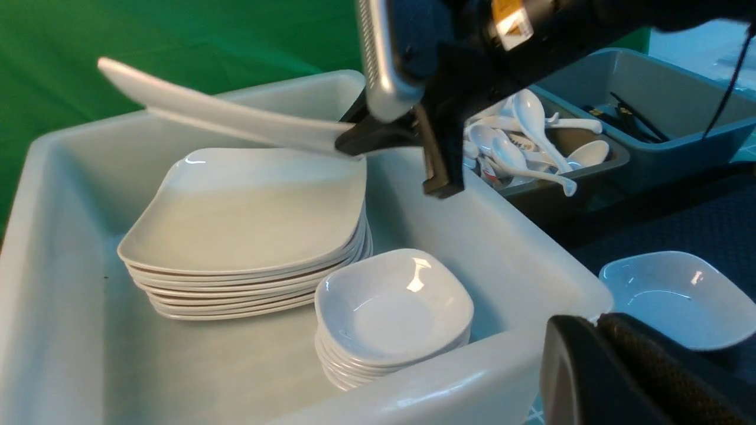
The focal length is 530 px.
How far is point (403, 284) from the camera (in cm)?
49.8
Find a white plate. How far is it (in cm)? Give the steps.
Position in the image: (253, 210)
Edge pixels: (144, 210), (359, 212)
Span in pixels = √((359 − 144)² + (212 − 210)²) = 215 px
Physical span ≈ 24.4 cm
Distance = focal length × physical span ÷ span in pixels = 530 × 24.4 ÷ 215 = 60.1 cm
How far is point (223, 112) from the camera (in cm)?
37.8
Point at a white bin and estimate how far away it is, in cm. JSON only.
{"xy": [106, 363], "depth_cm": 53.6}
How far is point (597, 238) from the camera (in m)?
0.646
